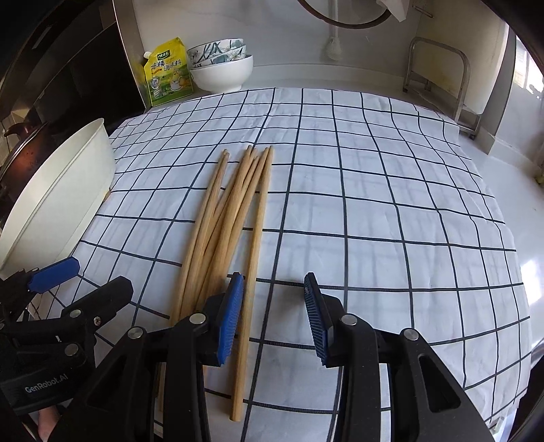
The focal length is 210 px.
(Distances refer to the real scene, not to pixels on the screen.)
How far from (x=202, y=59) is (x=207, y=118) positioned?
144 millimetres

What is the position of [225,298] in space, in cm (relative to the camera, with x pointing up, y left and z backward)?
(-3.2, 2.3, -9.4)

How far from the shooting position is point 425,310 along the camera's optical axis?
104mm

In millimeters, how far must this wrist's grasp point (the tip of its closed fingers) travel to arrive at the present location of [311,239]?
44

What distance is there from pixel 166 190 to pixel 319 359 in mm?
200

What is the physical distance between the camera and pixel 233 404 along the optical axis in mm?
85

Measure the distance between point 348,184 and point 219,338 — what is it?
15.8cm

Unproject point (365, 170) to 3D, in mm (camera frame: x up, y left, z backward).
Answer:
(60, -90, -183)

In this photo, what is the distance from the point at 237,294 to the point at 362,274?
0.080 meters

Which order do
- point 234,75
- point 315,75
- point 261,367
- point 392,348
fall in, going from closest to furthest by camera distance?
1. point 392,348
2. point 261,367
3. point 234,75
4. point 315,75

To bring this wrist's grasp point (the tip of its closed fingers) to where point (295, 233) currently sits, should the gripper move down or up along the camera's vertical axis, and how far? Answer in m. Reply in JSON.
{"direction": "up", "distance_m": 0.036}

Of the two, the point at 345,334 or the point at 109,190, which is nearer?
the point at 345,334

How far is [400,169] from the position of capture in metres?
0.181

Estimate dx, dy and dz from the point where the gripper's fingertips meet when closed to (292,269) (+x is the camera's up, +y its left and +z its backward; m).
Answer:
(0.012, -0.011, -0.004)

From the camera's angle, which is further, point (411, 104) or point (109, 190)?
point (411, 104)

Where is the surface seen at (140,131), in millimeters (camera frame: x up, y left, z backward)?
(192, 255, -306)

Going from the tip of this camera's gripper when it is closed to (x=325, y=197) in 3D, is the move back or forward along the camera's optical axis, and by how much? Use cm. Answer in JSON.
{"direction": "forward", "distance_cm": 3.7}

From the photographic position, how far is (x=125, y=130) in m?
0.321

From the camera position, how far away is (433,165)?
183 millimetres

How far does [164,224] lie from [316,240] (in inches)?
5.03

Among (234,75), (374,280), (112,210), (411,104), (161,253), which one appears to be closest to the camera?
(374,280)

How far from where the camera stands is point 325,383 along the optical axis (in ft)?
0.296

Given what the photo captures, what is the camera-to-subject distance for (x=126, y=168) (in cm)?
23.8

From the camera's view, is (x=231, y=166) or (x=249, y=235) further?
(x=231, y=166)

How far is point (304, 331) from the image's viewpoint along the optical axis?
0.360 ft

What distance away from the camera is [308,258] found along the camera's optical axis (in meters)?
0.137

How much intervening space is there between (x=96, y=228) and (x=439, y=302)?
1.084 feet
